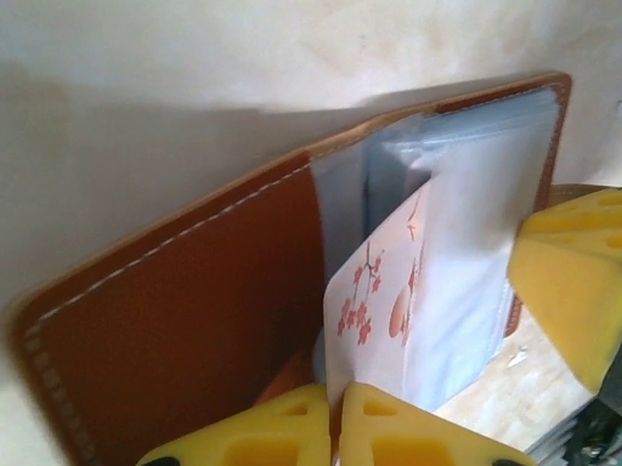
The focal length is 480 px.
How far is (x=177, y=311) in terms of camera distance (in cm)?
9.6

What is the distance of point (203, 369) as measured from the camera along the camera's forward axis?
103 mm

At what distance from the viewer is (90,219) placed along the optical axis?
0.279 feet

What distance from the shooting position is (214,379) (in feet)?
0.345

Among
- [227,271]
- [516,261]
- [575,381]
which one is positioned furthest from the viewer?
[575,381]

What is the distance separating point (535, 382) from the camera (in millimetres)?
248

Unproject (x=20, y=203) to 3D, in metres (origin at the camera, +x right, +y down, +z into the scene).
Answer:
(-0.046, -0.005, 0.078)

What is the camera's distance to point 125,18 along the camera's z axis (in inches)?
2.94

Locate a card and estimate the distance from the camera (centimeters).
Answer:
[377, 291], 9.8 centimeters

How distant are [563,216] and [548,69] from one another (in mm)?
44

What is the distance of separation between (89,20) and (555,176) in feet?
0.509

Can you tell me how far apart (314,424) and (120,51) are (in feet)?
0.216

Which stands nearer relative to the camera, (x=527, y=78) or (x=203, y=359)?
(x=203, y=359)

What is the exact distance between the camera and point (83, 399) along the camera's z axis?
9.4 centimetres

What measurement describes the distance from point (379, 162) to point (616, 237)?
0.063 metres

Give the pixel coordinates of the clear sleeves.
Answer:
[474,243]

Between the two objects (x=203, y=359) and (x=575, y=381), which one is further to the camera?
(x=575, y=381)

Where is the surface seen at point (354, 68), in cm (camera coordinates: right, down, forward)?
(0.9, -3.5, 10.2)

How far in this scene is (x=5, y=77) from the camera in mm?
70
